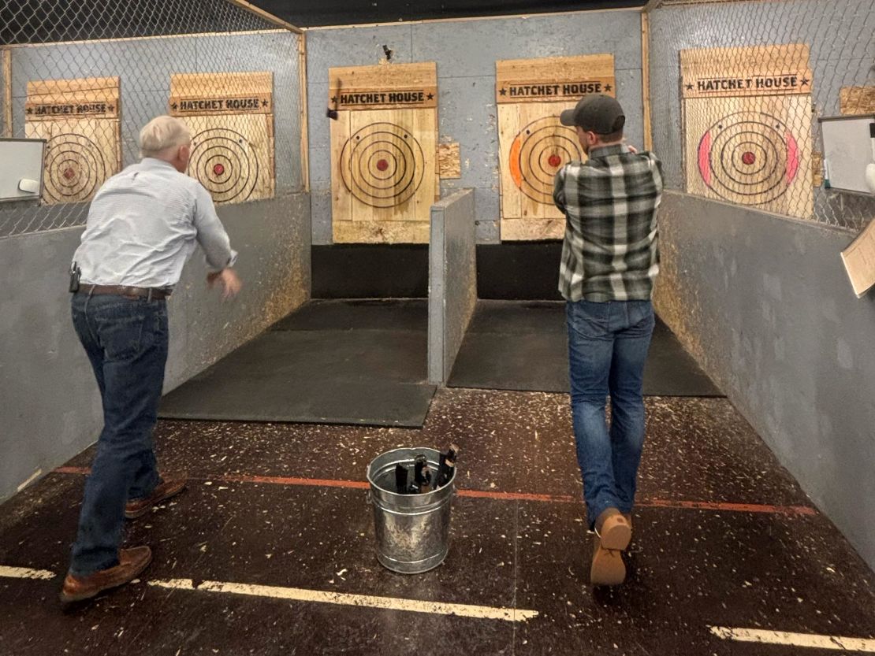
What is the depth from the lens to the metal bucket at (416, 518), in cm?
186.9
